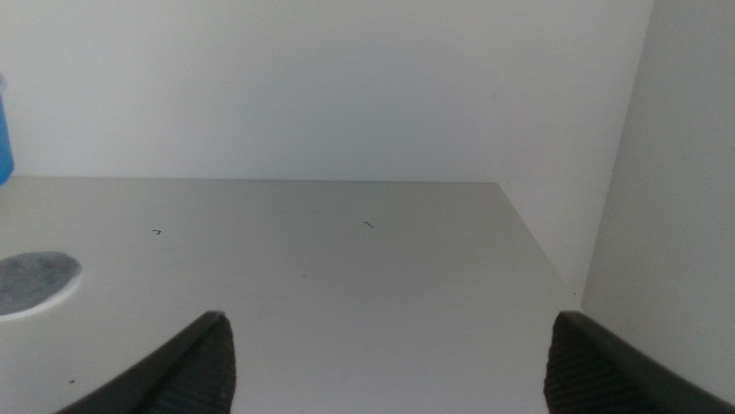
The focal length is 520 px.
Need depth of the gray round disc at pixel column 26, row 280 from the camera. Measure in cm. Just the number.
43.6

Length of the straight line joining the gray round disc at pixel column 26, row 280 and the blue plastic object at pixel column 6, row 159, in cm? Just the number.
12.1

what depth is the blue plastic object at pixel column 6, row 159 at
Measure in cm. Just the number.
47.6

